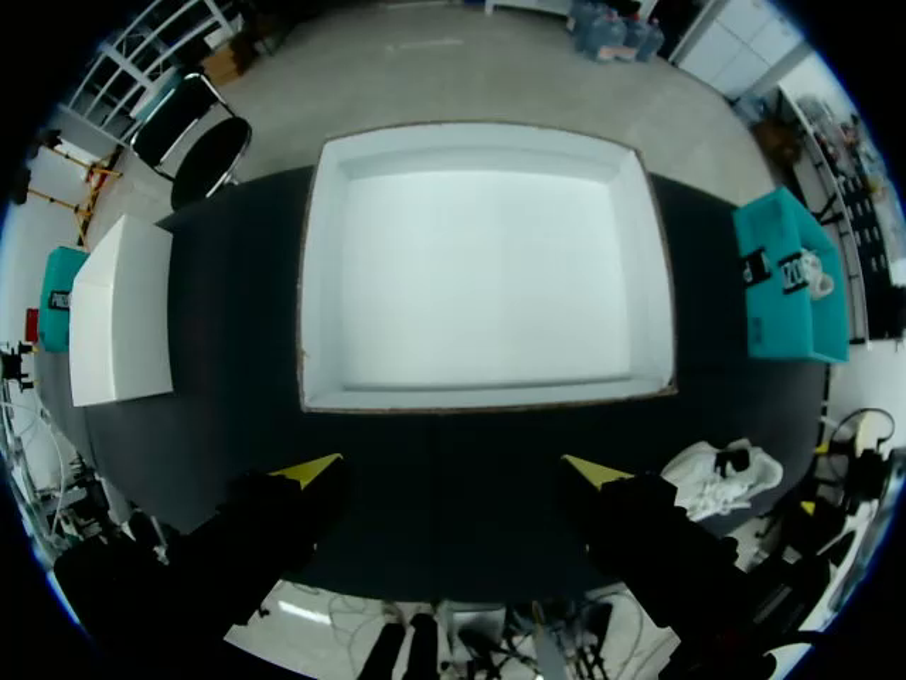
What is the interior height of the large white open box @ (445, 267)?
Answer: 9.4 cm
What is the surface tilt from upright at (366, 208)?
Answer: 90°
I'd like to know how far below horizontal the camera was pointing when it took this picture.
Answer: 88°
